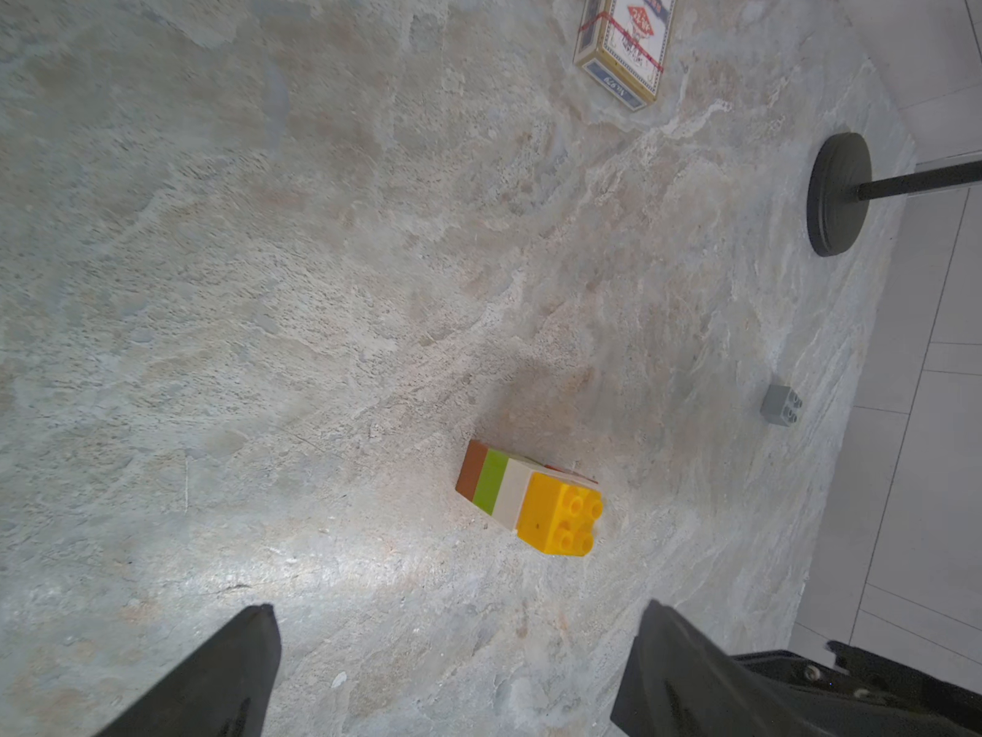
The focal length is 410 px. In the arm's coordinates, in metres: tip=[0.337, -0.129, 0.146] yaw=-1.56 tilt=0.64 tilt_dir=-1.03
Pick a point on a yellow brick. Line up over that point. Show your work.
Yellow brick: pixel (560, 508)
Going straight down, the gripper lands at: (319, 460)
Error right in the image ≈ 0.085 m
Error up in the image ≈ -0.015 m
Image right, in the arm's axes = (cos(yaw), sin(yaw)) = (cos(-1.56), sin(-1.56)) = (0.011, -1.000)
Image up, in the arm's axes = (-sin(yaw), cos(yaw)) = (1.000, 0.011)
Move = error right * image right + error up * image up = 0.085 * (0.011, -1.000) + (-0.015) * (1.000, 0.011) = (-0.014, -0.085) m
Target = tip + move = (0.337, -0.129) + (-0.014, -0.085) = (0.323, -0.214) m
Distance to move = sqrt((-0.014)^2 + (-0.085)^2) = 0.086 m
Lined up to begin with (within 0.02 m)? 0.086 >= 0.02, so no
